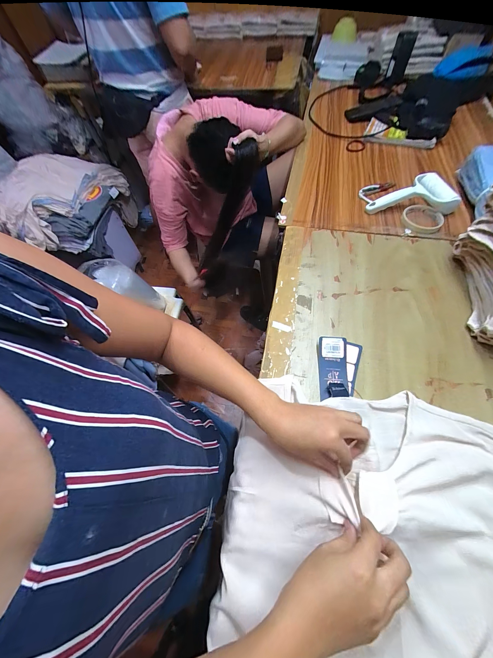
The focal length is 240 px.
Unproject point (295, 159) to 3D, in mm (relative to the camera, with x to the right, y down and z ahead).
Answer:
(141, -490, 689)

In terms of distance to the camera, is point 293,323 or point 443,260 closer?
point 293,323

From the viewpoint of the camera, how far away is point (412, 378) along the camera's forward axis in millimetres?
380

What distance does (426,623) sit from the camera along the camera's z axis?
0.826 ft

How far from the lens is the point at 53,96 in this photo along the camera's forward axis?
3.917ft

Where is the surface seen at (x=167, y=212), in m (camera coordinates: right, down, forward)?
(-0.275, -0.404, 0.825)

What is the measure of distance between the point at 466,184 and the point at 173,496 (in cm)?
87.3

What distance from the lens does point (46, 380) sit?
14.6 centimetres

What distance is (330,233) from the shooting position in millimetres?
539

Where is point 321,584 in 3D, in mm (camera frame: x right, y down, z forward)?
(63, 217, 202)

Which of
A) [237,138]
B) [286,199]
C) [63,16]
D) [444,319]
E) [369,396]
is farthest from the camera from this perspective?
[63,16]

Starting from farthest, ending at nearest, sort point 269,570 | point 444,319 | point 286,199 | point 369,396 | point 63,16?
point 63,16
point 286,199
point 444,319
point 369,396
point 269,570

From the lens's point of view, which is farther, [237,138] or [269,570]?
[237,138]

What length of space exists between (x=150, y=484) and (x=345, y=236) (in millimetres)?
567

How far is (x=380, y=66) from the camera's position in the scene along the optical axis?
950mm

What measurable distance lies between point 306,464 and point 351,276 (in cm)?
35.6

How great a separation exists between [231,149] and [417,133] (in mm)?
584

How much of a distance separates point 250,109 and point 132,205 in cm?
123.6

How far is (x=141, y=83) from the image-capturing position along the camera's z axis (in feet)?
3.019

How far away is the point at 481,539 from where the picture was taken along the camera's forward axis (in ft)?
0.910

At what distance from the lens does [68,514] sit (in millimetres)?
138

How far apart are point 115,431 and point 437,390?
17.31 inches

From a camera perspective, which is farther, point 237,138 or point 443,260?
point 237,138
